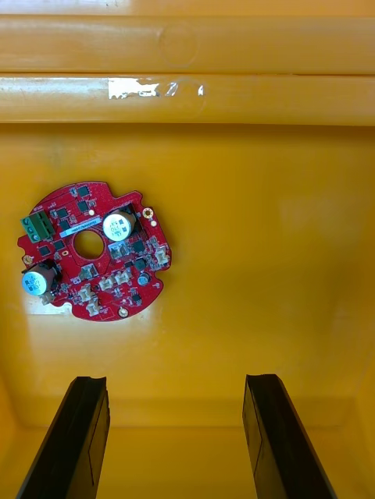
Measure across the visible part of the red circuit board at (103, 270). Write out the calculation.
Actual size: about 9.1 cm
Opposite edges: (67, 186), (123, 317)
Size in the image = sqrt((123 - 67)^2 + (317 - 186)^2) = 142 px
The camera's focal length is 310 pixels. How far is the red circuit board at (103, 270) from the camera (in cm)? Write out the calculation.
Distance = focal length * actual size / size in the image = 310 * 9.1 / 142 = 19.9 cm
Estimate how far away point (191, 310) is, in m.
0.22
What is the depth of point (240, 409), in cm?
26.9
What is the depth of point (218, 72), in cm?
9.6
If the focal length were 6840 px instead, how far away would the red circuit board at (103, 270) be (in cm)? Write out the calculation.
Distance = focal length * actual size / size in the image = 6840 * 9.1 / 142 = 438.3 cm
